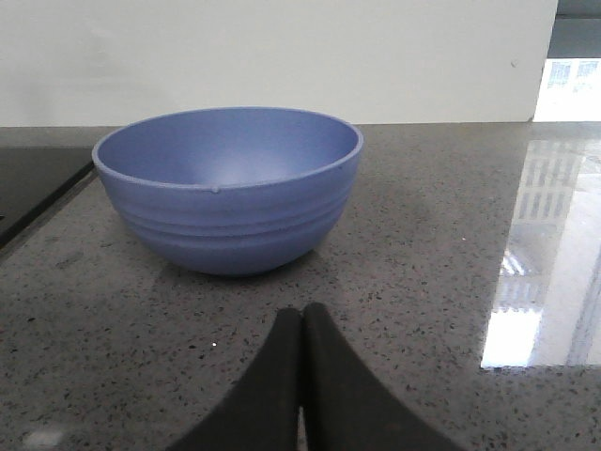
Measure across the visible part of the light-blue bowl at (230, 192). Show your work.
Real span ≈ 12.0 cm
Edges: (106, 191), (348, 191)
Span in pixels = 348 − 106 = 242 px
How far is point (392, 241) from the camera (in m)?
0.302
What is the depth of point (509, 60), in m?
0.560
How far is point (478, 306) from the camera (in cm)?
24.1
